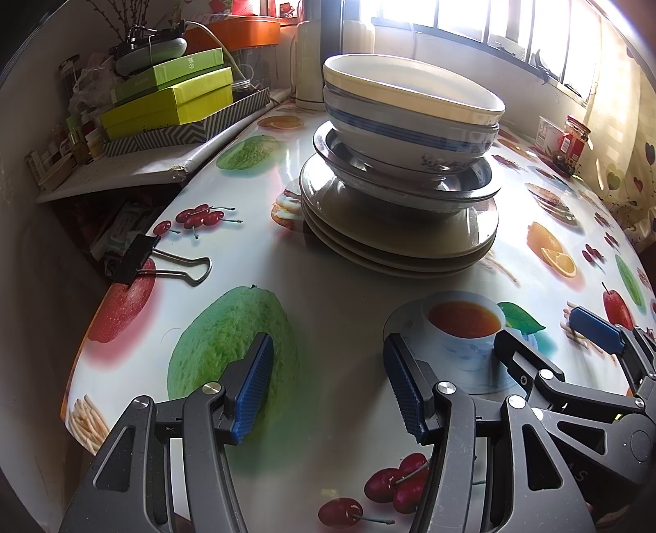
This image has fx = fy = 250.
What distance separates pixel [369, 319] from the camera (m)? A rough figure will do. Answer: 0.14 m.
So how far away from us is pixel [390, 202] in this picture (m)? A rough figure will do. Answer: 0.13 m.
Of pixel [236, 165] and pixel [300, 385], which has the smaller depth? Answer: Pixel [300, 385].
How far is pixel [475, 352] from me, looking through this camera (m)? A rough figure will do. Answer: 0.12 m.
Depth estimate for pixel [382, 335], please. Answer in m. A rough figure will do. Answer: 0.13 m.
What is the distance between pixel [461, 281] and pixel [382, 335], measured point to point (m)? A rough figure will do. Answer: 0.07 m.
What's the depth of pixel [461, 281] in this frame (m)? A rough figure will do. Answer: 0.15 m.
